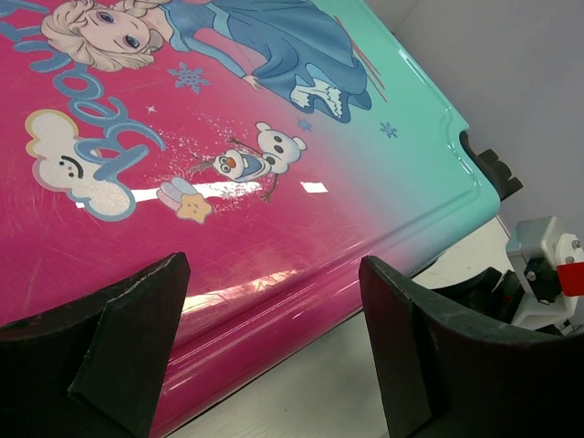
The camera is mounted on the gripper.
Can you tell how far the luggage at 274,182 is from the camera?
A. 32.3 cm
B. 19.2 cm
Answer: B
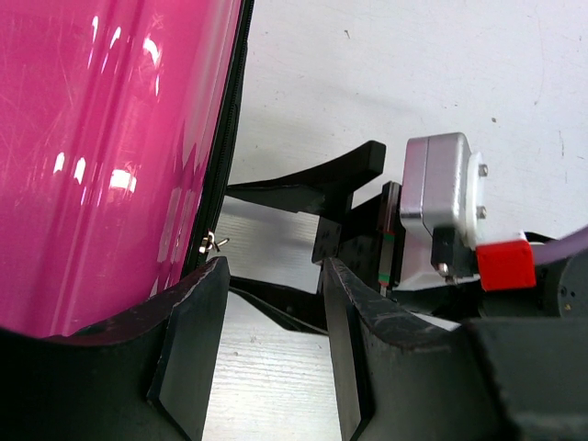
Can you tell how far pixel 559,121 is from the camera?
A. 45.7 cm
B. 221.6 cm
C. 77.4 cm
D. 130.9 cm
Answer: A
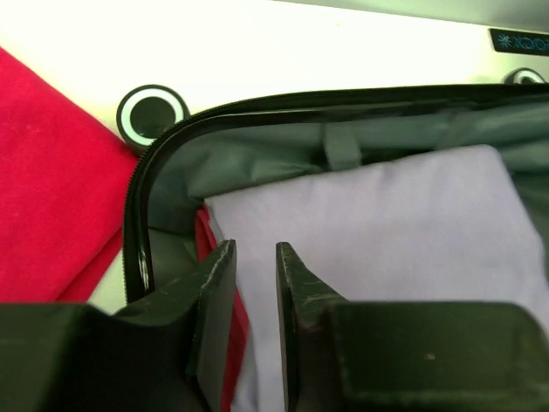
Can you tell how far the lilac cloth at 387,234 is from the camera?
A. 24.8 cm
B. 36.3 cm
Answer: A
